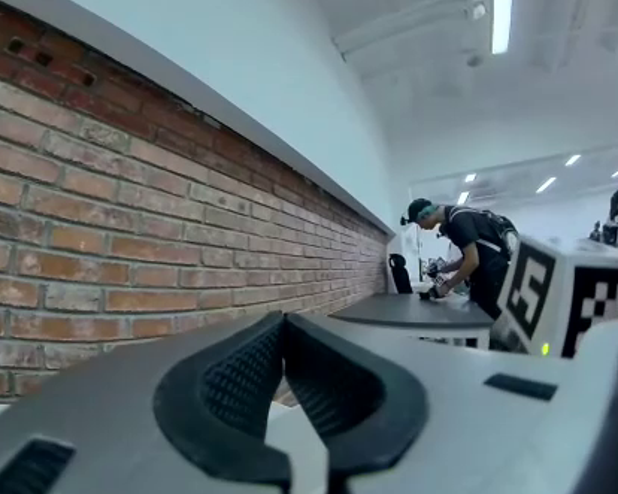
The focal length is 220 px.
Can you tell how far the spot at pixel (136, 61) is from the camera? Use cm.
30.7 centimetres
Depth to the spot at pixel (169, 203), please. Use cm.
49.4 centimetres
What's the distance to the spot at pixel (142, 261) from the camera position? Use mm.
437 millimetres
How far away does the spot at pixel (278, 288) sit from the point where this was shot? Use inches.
35.0 inches
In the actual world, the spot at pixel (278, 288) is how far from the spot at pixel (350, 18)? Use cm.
236.0 centimetres
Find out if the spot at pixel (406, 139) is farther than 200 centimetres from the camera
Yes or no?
yes
